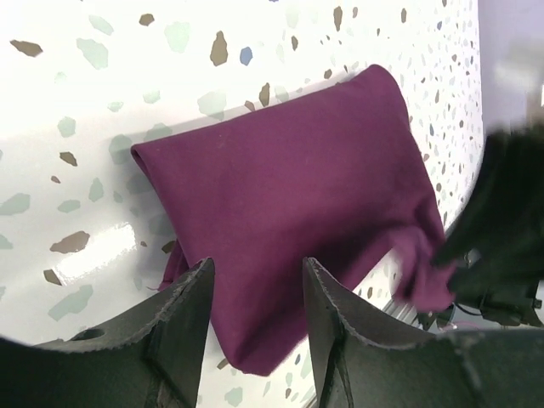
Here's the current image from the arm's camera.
[INFO] side shift to align with the deep plum-purple cloth sheet @ <316, 174>: right by 0.040 m
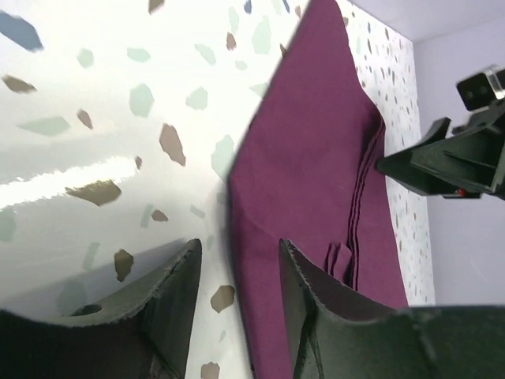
[INFO] side shift to align with the deep plum-purple cloth sheet @ <308, 185>: right by 0.049 m
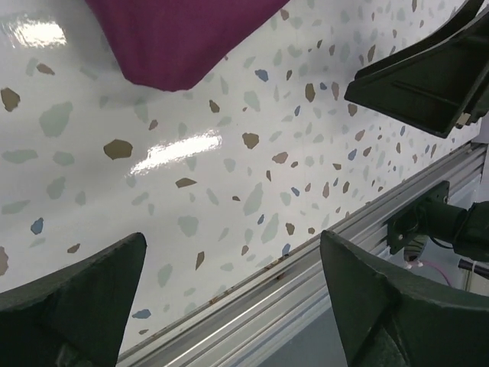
[INFO] side shift to align with the purple fabric @ <166, 42>: left by 0.038 m
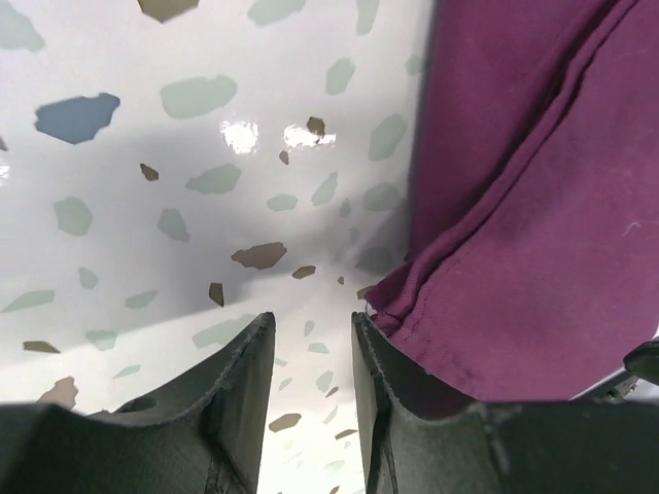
[INFO] side shift to align with the deep plum-purple cloth sheet @ <561, 156>: right by 0.102 m
